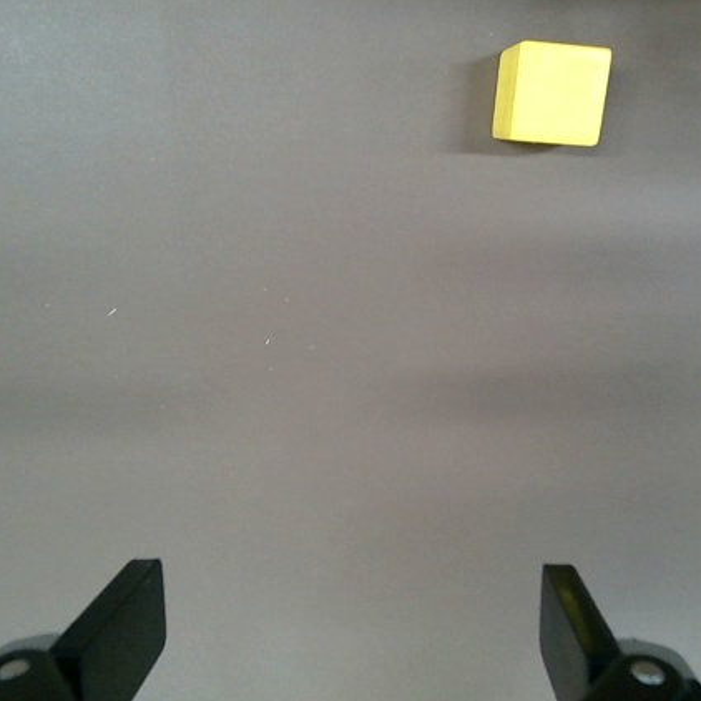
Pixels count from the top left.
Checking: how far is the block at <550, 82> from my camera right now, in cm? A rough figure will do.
34cm.
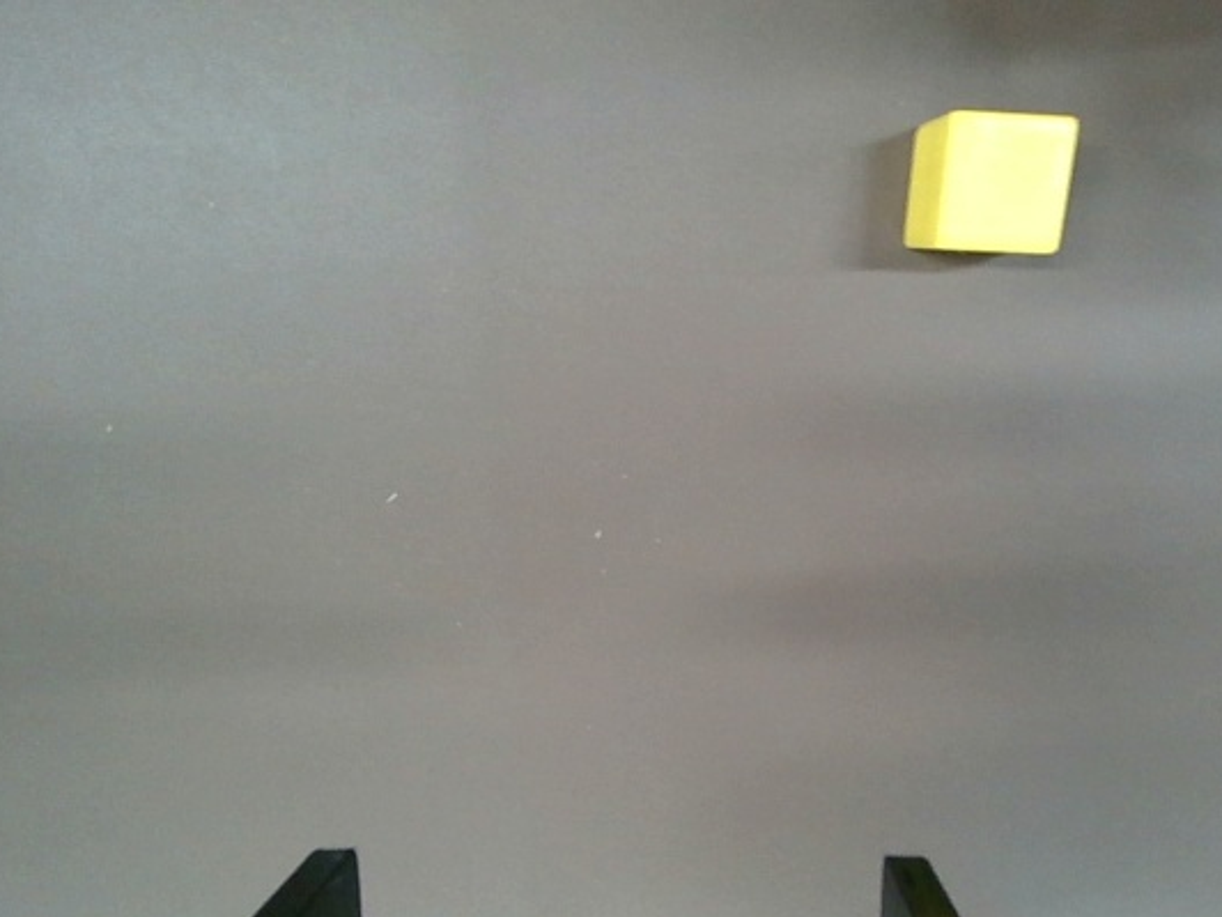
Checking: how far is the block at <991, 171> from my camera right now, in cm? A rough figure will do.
34cm.
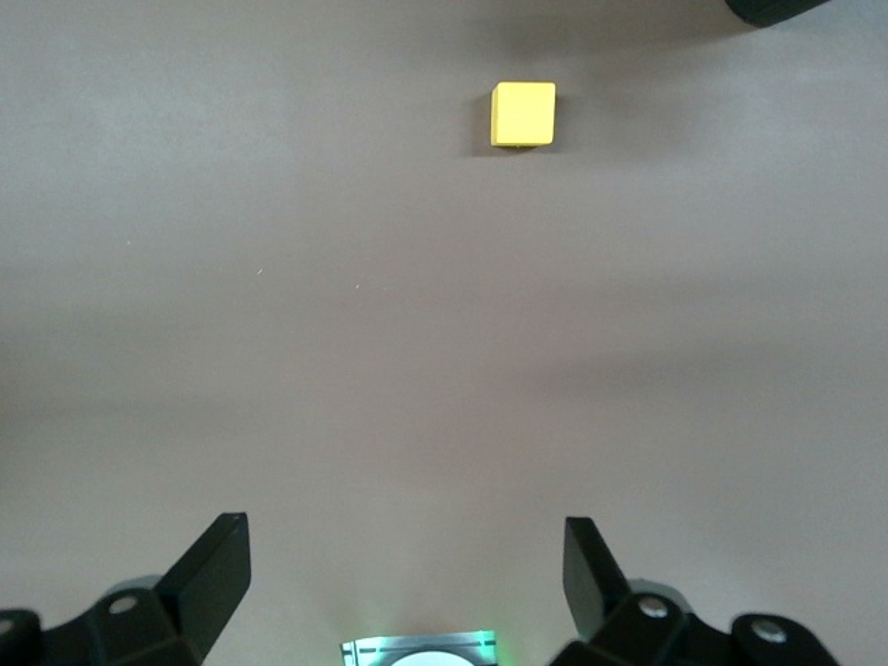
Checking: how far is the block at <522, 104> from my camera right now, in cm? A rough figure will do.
46cm.
